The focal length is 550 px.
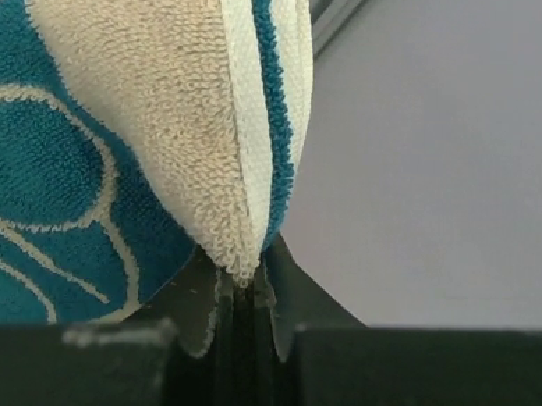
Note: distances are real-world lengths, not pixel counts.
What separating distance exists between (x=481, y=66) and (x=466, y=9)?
0.113ft

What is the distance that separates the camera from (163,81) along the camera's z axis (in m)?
0.102

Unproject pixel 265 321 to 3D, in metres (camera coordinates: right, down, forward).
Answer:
(-0.001, 0.017, 0.080)

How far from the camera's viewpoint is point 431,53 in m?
0.339

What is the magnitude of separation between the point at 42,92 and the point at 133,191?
31 millimetres

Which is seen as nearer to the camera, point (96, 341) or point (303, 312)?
point (96, 341)

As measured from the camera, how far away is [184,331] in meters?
0.076

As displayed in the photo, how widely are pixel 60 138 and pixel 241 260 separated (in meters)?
0.055

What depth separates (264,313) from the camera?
84 mm

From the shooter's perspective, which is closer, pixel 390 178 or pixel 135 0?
pixel 135 0

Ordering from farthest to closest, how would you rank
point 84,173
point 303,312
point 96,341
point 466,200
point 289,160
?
1. point 466,200
2. point 84,173
3. point 289,160
4. point 303,312
5. point 96,341

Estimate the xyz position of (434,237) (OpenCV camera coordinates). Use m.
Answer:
(0.110, 0.023, 0.376)

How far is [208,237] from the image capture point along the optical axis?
0.104m

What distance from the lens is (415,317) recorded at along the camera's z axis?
40.6 cm

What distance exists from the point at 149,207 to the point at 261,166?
4.3 centimetres

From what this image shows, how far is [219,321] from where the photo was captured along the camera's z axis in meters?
0.081

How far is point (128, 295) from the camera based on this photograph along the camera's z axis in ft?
0.484

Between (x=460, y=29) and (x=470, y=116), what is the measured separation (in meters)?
0.052

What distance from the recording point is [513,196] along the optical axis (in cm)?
32.7

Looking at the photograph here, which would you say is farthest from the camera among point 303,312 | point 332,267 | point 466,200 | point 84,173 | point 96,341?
point 332,267

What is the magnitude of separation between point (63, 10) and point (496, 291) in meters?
0.320

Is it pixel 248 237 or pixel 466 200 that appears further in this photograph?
pixel 466 200

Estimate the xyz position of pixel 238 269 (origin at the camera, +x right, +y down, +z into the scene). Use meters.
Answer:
(-0.006, 0.012, 0.103)
